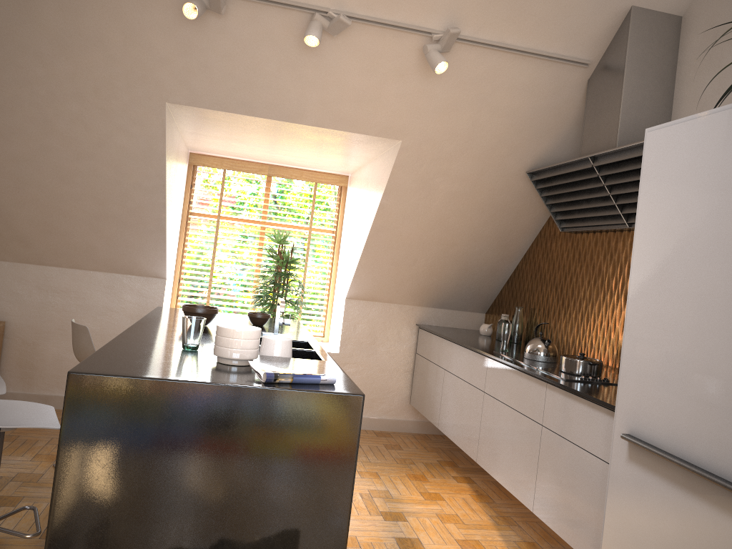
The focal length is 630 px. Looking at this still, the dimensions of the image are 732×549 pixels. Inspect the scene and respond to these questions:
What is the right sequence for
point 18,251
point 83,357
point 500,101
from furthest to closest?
point 18,251, point 500,101, point 83,357

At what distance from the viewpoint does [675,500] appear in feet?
6.42

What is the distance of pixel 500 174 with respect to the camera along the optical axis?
4286 millimetres

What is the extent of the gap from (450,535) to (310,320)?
2.87 meters

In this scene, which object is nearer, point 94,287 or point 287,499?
point 287,499

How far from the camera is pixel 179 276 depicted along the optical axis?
568cm

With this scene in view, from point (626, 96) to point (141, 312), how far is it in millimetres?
3786

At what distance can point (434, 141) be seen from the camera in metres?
4.05

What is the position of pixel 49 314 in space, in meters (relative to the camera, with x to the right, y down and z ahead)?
(-2.43, 0.52, 4.86)

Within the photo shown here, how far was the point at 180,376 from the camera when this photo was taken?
2.20m

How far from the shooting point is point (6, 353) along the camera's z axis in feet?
15.7

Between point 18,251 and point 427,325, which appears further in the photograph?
point 427,325

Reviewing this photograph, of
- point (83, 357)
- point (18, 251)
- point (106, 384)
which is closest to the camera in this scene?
point (106, 384)

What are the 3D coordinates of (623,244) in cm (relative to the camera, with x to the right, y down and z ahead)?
(151, -2, 370)

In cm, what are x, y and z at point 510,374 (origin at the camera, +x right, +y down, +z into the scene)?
(82, 72, 360)

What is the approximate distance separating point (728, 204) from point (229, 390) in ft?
5.56

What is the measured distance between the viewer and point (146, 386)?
2.12 meters

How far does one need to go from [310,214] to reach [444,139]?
219 cm

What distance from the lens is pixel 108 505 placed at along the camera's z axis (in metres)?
2.09

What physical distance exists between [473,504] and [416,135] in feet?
7.59

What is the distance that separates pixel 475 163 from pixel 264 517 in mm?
2730

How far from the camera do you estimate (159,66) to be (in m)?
3.56

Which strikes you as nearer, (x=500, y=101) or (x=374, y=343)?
(x=500, y=101)
